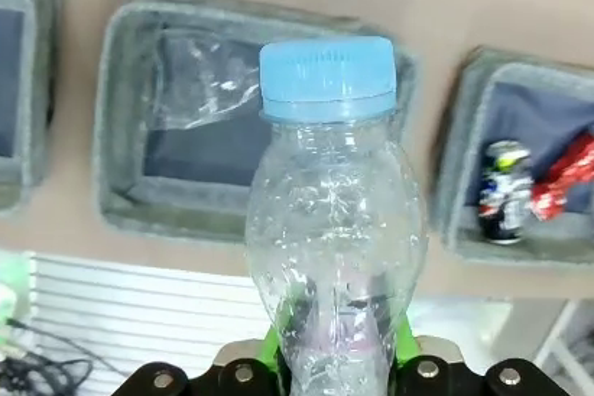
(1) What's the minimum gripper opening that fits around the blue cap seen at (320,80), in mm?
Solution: I'd say 17 mm.
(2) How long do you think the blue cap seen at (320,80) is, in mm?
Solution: Approximately 28 mm.
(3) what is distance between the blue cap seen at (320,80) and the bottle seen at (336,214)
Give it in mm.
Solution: About 27 mm apart.
